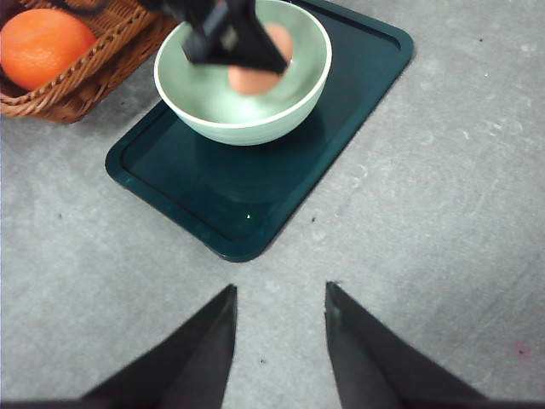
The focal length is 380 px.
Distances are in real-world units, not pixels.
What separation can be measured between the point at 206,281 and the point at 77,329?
0.10 m

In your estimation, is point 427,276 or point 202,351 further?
point 427,276

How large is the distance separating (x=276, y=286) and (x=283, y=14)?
220 mm

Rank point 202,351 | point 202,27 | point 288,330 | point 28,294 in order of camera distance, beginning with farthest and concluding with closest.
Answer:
1. point 28,294
2. point 288,330
3. point 202,27
4. point 202,351

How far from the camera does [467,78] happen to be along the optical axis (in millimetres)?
343

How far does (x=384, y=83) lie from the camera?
340 mm

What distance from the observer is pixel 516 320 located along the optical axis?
252 millimetres

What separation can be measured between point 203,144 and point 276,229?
0.10m

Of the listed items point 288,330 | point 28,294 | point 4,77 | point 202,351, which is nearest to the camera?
point 202,351

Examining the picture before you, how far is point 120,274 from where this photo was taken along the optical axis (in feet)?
0.95

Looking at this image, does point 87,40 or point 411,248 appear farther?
point 87,40

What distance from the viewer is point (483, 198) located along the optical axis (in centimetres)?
29.1

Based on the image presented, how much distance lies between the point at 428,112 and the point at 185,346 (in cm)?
30.7

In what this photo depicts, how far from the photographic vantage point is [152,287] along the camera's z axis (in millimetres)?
282

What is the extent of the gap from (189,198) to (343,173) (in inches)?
4.95

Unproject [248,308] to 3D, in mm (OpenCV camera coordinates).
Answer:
(-22, 73, 270)

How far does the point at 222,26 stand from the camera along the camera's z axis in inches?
9.05

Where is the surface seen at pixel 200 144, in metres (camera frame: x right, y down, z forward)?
(-0.069, -0.051, 0.333)

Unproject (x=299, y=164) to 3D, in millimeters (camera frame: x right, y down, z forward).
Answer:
(16, -31, 314)

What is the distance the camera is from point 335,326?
4.06 inches

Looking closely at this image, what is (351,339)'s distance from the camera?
0.09 metres

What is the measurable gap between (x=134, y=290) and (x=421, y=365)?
0.25 metres

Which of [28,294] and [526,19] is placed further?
[526,19]
